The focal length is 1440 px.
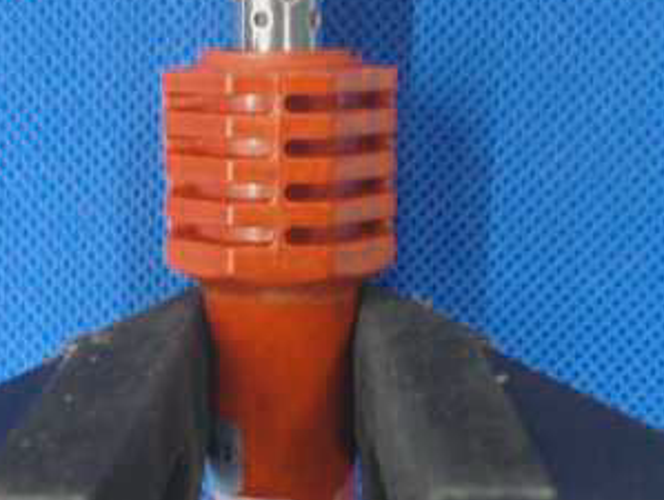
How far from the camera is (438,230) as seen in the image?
6.09 inches

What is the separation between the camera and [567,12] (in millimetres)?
152

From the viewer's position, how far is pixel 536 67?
153mm

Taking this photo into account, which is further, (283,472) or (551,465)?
(283,472)

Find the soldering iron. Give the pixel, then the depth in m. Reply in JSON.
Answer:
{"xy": [285, 230], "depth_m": 0.145}

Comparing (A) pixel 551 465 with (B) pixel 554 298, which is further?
(B) pixel 554 298

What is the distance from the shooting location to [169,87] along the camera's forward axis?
0.151m

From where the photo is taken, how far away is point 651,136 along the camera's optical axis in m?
0.154

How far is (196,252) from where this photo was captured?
149 millimetres

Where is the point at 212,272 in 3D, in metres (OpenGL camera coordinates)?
(-0.012, -0.002, -0.147)

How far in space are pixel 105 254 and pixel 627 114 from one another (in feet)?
0.188

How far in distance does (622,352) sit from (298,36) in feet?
0.159

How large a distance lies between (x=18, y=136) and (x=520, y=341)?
0.190 feet

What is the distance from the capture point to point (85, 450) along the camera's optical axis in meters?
0.098

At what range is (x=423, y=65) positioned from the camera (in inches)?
6.01

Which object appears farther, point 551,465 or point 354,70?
point 354,70

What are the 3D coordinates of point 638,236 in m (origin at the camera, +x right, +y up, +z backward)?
(0.033, 0.001, -0.155)
